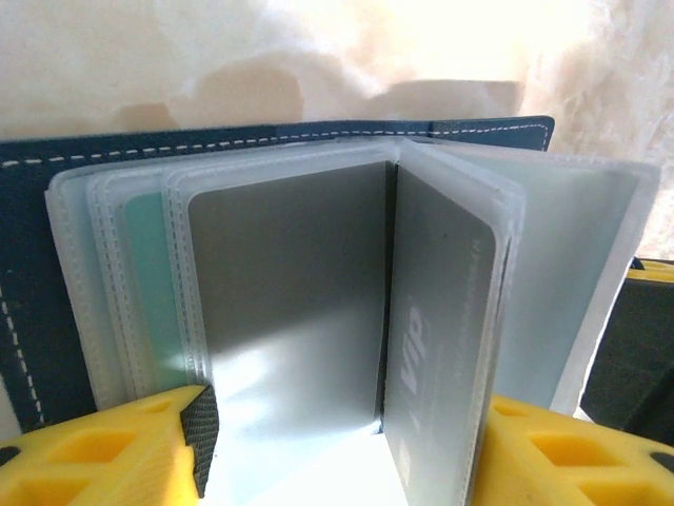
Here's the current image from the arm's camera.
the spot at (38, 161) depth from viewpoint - 0.068 m
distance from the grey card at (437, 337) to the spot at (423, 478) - 0.038 m
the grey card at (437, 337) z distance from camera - 0.082 m
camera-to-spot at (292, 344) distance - 0.098 m
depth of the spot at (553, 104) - 0.164 m
